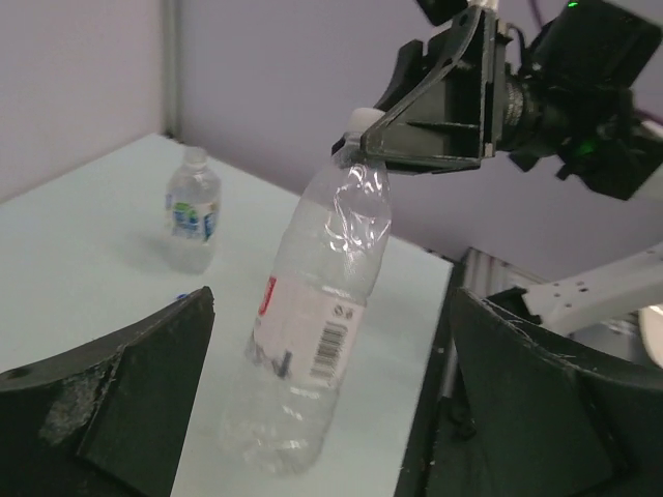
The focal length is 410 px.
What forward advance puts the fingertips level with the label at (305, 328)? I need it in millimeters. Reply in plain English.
Along the gripper's pointing direction, the label at (305, 328) lies ahead of the fingertips by 32 mm.
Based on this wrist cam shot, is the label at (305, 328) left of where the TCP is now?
Yes
